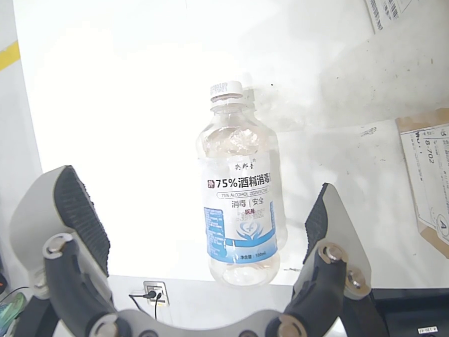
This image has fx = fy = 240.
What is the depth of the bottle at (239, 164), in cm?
20.4
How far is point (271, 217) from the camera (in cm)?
20.3
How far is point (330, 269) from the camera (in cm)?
8.1
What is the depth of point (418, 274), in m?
0.203
